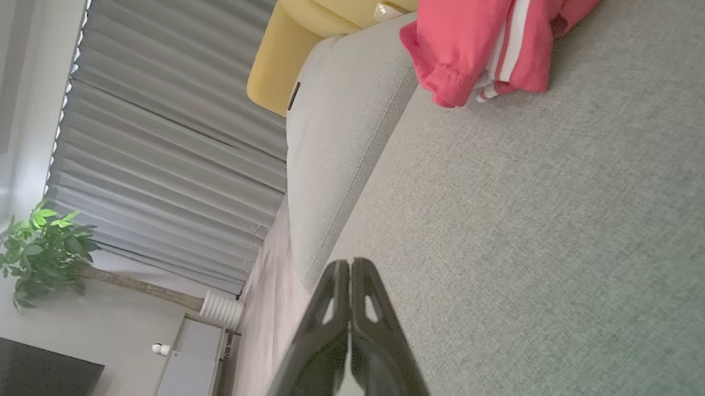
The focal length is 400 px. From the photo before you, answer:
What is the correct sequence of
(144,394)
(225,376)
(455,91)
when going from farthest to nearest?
1. (225,376)
2. (144,394)
3. (455,91)

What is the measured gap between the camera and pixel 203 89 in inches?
144.58

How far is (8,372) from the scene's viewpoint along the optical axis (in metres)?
2.264

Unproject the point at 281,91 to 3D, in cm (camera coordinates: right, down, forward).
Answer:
(-51.1, -75.3, 293.2)

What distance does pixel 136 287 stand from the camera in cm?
342.8

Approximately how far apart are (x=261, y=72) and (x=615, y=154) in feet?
9.557

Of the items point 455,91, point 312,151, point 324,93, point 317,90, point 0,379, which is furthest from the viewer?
point 0,379

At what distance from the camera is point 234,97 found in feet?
12.257

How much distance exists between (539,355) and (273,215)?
408.9 centimetres

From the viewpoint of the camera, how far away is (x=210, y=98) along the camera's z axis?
3.708 metres

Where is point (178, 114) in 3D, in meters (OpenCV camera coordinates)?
(-1.592, -0.759, 3.701)

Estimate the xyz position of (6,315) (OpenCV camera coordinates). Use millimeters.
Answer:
(-2504, 840, 2701)

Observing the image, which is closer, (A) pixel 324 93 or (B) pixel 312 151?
(B) pixel 312 151

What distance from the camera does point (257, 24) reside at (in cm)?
358.4

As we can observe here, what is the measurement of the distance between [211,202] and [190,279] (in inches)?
36.41

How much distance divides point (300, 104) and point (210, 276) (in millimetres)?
3151

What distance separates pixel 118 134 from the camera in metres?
3.674

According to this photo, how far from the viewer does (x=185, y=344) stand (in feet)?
9.326

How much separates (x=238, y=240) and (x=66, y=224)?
4.990 feet

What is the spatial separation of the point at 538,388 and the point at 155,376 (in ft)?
11.081

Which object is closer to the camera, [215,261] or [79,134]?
[79,134]

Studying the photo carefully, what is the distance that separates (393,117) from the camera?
2.133 ft

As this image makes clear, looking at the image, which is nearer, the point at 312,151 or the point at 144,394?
the point at 312,151
